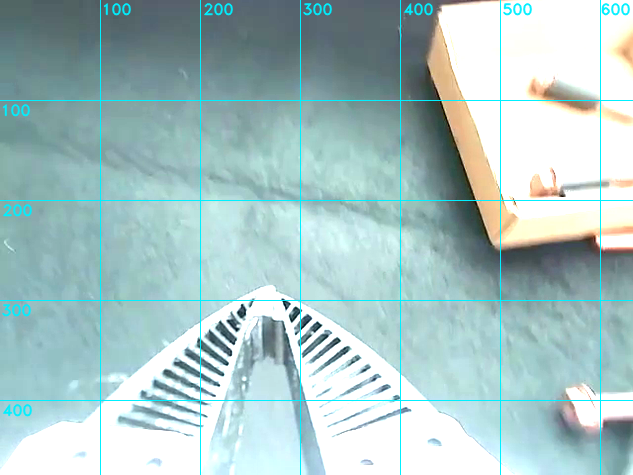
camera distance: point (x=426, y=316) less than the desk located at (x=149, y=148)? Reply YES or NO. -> YES
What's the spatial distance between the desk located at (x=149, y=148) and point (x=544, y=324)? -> 23.7 centimetres
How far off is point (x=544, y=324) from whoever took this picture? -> 23.3 centimetres
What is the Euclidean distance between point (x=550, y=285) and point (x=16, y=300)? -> 27.8 centimetres
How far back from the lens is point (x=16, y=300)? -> 22.9 centimetres
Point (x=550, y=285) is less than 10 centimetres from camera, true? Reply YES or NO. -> NO
